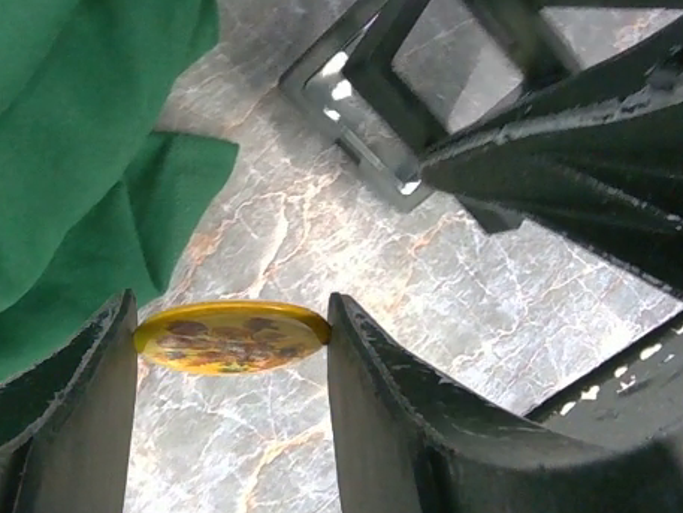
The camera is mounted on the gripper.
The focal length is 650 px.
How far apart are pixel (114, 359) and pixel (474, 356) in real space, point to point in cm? 19.6
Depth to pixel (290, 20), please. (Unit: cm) 22.6
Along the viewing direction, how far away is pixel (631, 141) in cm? 13.9
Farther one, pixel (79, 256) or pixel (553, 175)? pixel (79, 256)
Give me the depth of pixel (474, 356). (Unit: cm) 27.8
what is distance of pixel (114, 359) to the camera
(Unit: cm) 10.6
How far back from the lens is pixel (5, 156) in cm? 15.9
